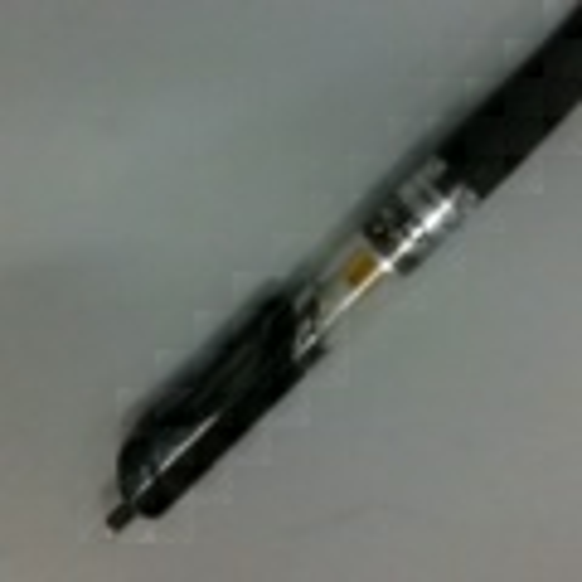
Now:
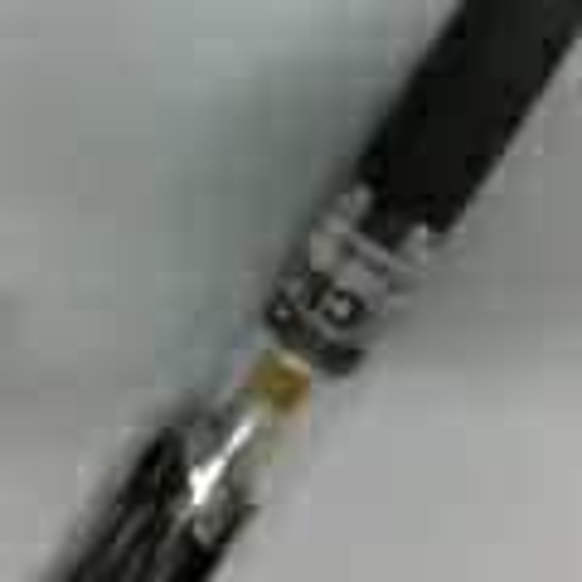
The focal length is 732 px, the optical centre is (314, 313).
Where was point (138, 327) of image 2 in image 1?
[275, 223]
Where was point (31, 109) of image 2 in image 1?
[248, 75]
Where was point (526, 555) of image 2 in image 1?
[483, 418]
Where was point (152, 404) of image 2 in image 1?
[271, 276]
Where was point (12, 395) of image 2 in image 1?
[185, 252]
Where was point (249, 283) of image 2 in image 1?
[351, 209]
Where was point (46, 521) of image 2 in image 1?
[183, 340]
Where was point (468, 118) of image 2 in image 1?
[511, 133]
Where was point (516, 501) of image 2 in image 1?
[484, 382]
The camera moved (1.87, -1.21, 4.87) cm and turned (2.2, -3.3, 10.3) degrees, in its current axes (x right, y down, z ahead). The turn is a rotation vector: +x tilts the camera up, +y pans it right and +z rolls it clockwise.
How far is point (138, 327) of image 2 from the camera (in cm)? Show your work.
Match in image 1: (275, 223)
Lens distortion: small
Without the rotation = (275, 223) rotated by (-2.2, 3.3, -10.3) degrees = (304, 256)
Shift in x = 304 - 138 = 166 px
Pixels from centre = 304 - 314 = -10 px
Depth = (focal length · move right - pixels from centre · move ahead) / shift = (732 · 1.87 - (-10) · 4.87) / 166 = (1368.84 - (-48.7)) / 166 = 1417.54 / 166 = 8.5 cm
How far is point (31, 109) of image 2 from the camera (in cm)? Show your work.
Match in image 1: (248, 75)
Lens distortion: small
Without the rotation = (248, 75) rotated by (-2.2, 3.3, -10.3) degrees = (252, 118)
Shift in x = 252 - 31 = 221 px
Pixels from centre = 252 - 314 = -62 px
Depth = (focal length · move right - pixels from centre · move ahead) / shift = (732 · 1.87 - (-62) · 4.87) / 221 = (1368.84 - (-301.94)) / 221 = 1670.78 / 221 = 7.6 cm
